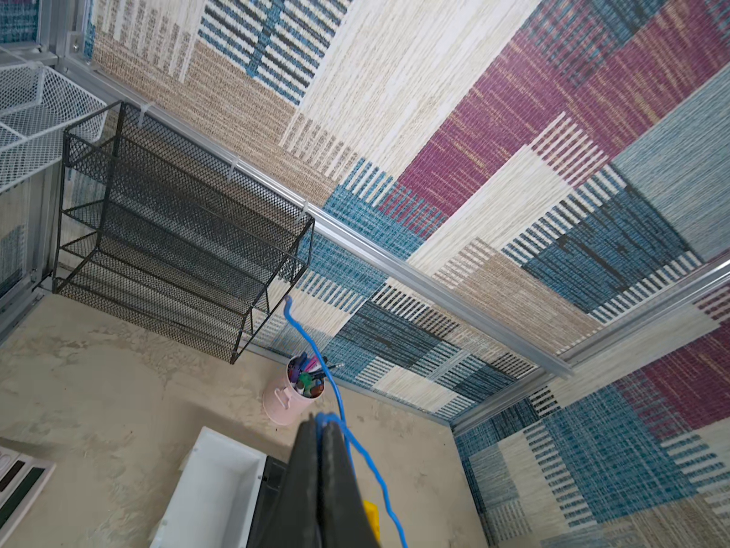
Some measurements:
Point (x=188, y=512) closer than 10 inches to the lens? No
So how far away from us is point (x=45, y=195) in this picture (inches)? A rough figure will do. 18 inches
Tell me: point (x=439, y=121) or point (x=492, y=182), which is nearer the camera? Point (x=439, y=121)
Estimate the distance from the camera to point (x=574, y=118). [inches] A rough figure will do. 20 inches
Give me the range from the camera to point (x=659, y=452). [inches] A rough figure will do. 29 inches
please estimate depth for point (x=67, y=455)
[inches] A rough figure will do. 16 inches
